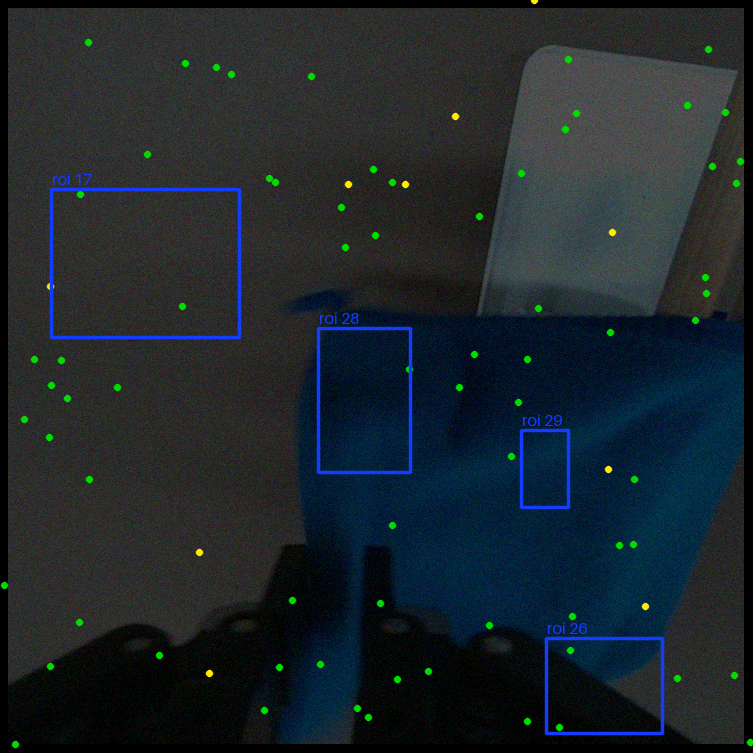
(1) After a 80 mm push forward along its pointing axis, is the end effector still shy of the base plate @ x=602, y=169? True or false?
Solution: true
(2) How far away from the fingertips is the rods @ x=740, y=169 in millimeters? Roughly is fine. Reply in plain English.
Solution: 161 mm from the fingertips.
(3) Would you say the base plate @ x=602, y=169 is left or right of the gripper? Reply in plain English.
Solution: I'm going with right.
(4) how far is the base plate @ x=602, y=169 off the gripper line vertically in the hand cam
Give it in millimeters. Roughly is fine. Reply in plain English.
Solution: Target offset 151 mm up.
